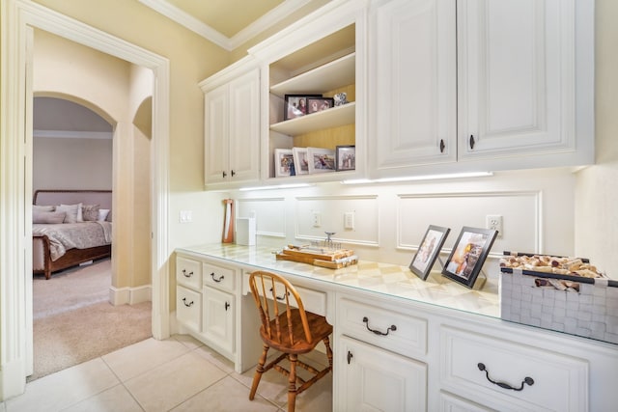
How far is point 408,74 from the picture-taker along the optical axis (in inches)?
52.9

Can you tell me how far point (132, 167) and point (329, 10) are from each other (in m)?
2.90

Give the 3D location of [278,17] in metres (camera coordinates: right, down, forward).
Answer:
(-0.28, -1.70, 2.39)

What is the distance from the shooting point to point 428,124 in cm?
130

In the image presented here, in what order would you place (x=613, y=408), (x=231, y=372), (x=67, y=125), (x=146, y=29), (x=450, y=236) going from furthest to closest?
(x=67, y=125) > (x=146, y=29) > (x=231, y=372) > (x=450, y=236) > (x=613, y=408)

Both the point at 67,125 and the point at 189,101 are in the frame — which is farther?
the point at 67,125

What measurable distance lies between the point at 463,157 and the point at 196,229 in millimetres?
2289

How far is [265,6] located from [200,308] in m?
2.63

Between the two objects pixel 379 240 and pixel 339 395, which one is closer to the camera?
pixel 339 395

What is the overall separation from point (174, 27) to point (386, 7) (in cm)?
201

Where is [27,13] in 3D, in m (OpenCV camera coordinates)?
(-1.80, -1.24, 1.70)

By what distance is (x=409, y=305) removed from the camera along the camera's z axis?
1.09 metres

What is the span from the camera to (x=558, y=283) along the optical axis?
0.81 m

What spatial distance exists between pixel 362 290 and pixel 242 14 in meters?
2.61

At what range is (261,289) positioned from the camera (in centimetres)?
172

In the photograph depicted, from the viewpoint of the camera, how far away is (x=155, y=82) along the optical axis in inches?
92.4

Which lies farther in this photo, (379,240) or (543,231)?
(379,240)

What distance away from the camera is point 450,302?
3.46ft

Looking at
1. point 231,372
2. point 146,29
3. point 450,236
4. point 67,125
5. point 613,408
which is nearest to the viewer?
point 613,408

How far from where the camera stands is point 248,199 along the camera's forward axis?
2.59 meters

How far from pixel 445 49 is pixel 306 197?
1.30 meters

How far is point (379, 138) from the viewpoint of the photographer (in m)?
1.44

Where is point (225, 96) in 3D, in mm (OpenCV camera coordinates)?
(-739, -965, 2342)
